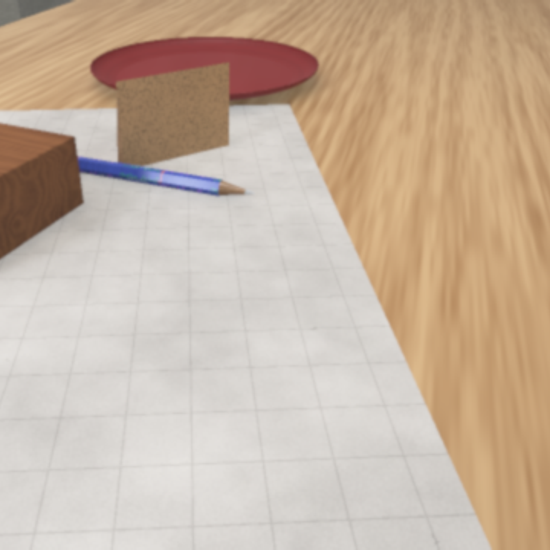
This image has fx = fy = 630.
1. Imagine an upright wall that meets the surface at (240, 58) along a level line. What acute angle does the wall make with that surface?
88°
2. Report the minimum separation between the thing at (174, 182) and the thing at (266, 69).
117mm
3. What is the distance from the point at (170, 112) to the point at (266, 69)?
219mm
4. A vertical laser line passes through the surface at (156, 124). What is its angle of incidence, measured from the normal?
90°
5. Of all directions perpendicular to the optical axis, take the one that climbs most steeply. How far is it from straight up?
33°
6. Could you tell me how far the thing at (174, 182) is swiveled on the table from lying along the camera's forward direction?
74°
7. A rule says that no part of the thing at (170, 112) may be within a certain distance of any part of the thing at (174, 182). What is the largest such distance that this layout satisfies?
7mm
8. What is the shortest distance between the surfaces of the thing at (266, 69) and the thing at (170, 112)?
59mm
